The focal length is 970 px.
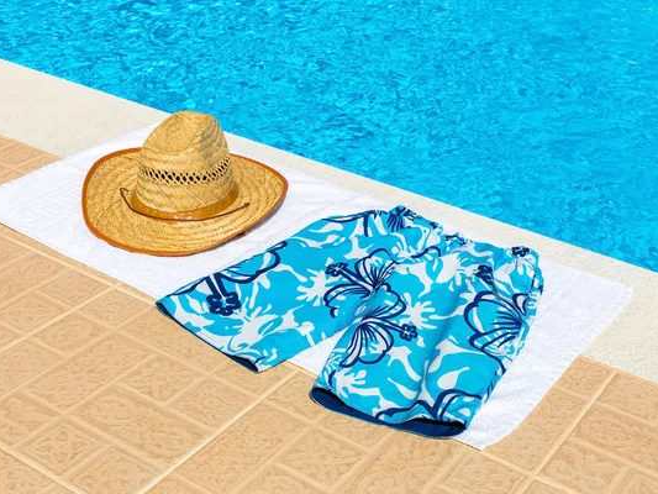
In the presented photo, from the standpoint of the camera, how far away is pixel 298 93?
471 centimetres

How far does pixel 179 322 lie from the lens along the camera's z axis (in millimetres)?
2633

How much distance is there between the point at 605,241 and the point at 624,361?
4.24 ft

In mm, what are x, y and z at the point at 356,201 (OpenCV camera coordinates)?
(90, -149, 3208)

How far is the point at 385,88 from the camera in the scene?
4702 mm

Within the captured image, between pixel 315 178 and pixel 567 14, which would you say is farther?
pixel 567 14

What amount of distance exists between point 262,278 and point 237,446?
1.97 feet

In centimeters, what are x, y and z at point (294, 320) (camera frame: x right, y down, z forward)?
(-9, 20, 261)

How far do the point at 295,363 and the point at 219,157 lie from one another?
73 centimetres

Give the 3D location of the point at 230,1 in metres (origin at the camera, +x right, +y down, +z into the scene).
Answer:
(-0.58, -1.44, 5.68)

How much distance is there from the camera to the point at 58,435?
2.27m

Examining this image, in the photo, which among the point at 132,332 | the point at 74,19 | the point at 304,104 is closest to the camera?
the point at 132,332

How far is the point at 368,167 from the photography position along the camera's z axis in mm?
4193

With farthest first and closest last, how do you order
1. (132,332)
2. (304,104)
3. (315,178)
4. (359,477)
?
(304,104), (315,178), (132,332), (359,477)

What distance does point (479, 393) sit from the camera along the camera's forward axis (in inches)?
91.2

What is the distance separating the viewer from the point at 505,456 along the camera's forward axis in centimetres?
223

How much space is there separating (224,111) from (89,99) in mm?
807

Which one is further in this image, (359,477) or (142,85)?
(142,85)

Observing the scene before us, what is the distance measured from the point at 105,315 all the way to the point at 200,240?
397 mm

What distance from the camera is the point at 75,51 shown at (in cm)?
522

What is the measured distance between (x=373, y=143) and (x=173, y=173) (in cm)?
162

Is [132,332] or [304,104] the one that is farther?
[304,104]

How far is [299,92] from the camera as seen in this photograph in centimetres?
472
